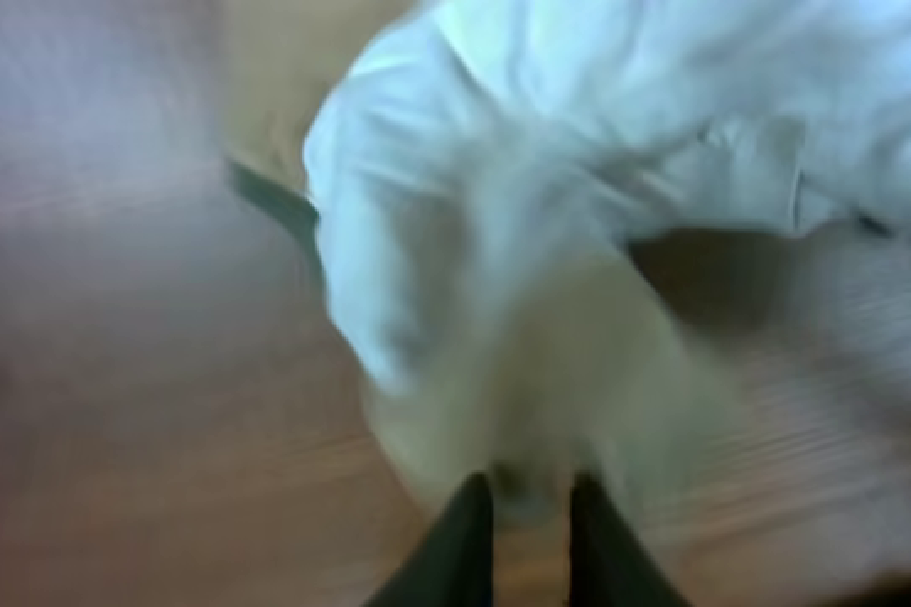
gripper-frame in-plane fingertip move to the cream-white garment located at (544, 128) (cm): right 0.3, then up 3.7
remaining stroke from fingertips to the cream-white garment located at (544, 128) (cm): 17.3
